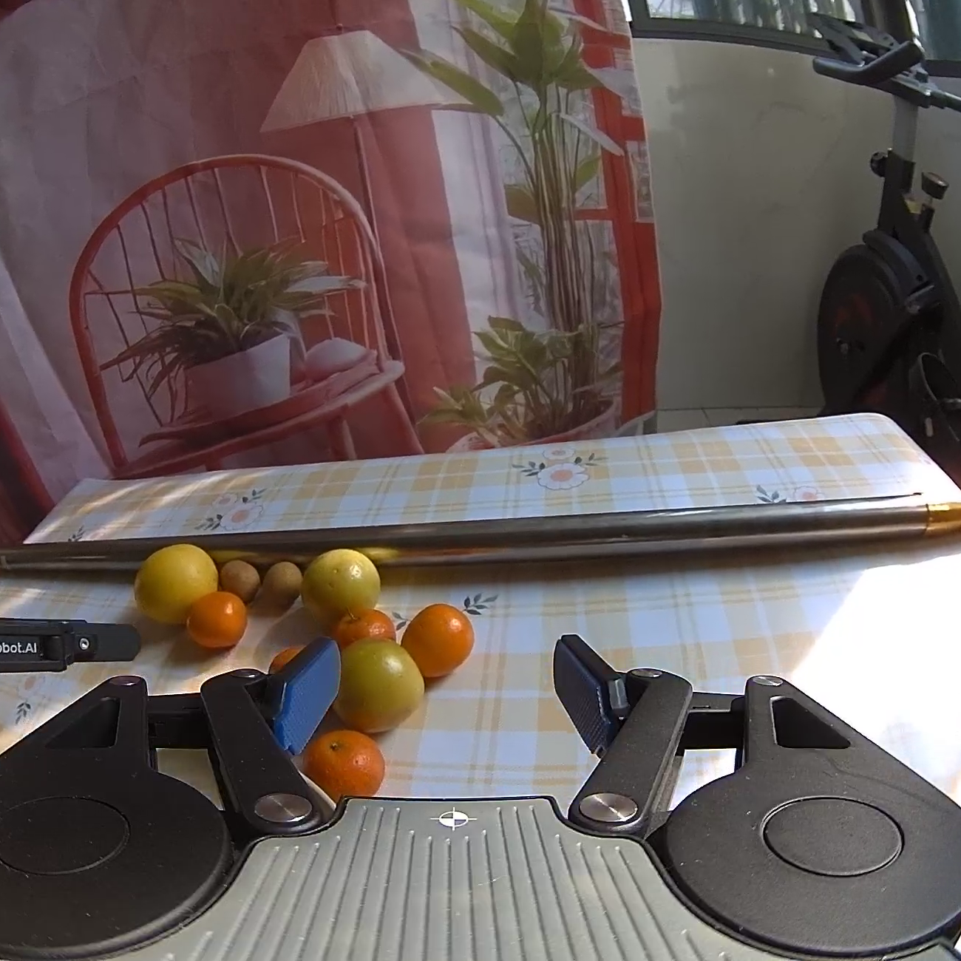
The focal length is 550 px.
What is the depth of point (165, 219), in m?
0.515
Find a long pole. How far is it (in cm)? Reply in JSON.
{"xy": [860, 518], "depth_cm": 27.8}
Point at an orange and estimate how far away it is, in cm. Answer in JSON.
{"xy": [437, 635], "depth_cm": 27.3}
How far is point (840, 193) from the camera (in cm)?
90.0
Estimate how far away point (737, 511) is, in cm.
29.9
